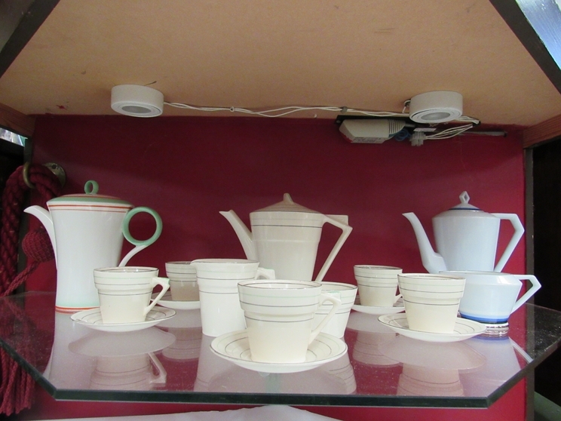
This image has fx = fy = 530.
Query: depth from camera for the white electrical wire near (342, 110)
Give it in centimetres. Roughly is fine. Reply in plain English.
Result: Maybe 77 cm.
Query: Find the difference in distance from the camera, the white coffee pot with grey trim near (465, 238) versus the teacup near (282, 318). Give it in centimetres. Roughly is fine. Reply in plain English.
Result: Roughly 28 cm.
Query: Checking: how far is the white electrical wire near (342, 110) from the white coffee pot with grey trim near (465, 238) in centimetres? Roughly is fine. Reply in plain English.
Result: About 25 cm, straight-line.
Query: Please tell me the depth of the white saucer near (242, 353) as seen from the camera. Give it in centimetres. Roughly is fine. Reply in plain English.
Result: The depth is 48 cm.
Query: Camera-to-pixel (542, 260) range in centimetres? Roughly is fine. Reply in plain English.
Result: About 81 cm.
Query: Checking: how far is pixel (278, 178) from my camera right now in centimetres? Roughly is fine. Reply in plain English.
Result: Its depth is about 83 cm.
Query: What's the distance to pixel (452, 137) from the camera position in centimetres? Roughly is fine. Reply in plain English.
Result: 84 cm from the camera.
